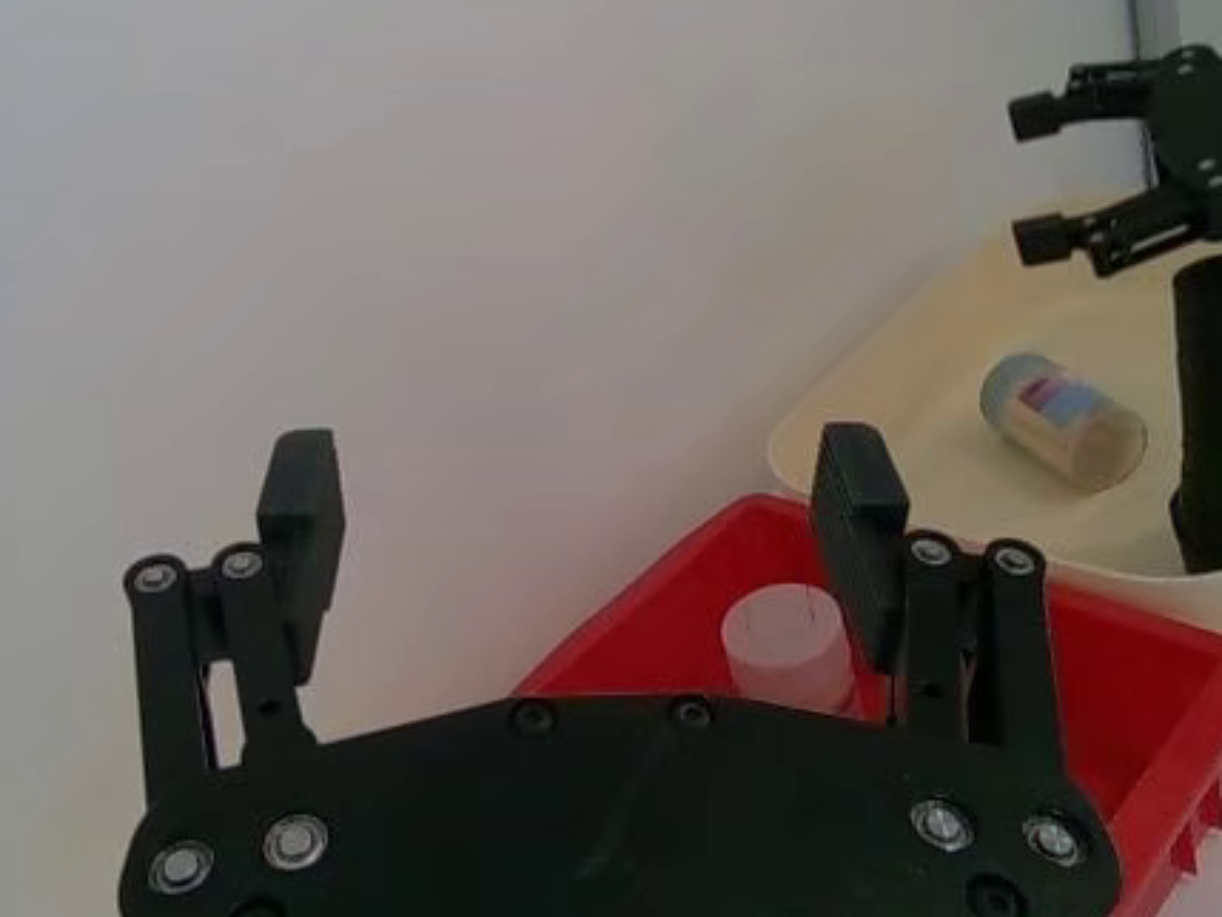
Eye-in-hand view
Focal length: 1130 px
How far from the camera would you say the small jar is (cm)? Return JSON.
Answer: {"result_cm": 58.6}
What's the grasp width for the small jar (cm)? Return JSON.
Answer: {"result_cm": 5.0}
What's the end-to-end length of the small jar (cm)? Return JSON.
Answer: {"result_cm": 9.2}
